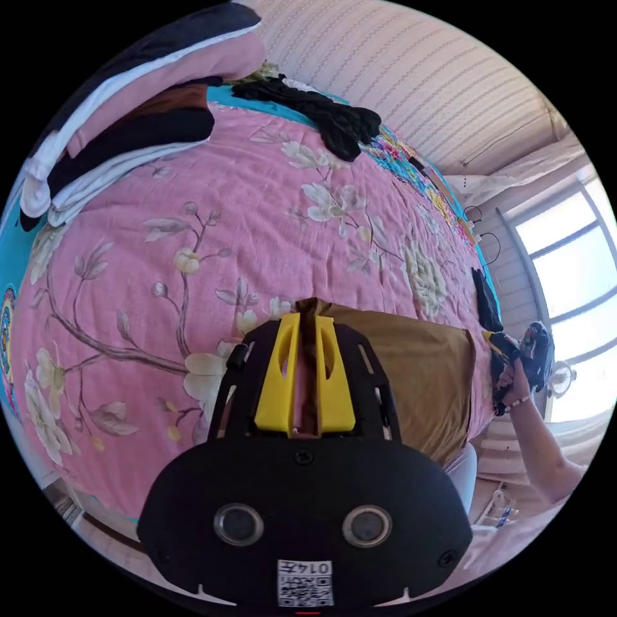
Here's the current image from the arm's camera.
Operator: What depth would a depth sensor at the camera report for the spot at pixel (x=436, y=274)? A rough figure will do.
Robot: It's 38 centimetres away.
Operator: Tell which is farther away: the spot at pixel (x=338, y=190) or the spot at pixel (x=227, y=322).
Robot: I'd go with the spot at pixel (x=338, y=190).
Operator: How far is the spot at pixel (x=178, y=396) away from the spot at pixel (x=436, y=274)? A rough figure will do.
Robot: Around 52 centimetres, point to point.
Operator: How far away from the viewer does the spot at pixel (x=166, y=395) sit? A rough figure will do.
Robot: Somewhere near 12 centimetres.
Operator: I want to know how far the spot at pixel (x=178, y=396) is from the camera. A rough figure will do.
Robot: The spot at pixel (x=178, y=396) sits about 12 centimetres away.
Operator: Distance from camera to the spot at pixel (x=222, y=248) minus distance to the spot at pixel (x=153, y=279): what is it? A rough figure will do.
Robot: About 4 centimetres further away.
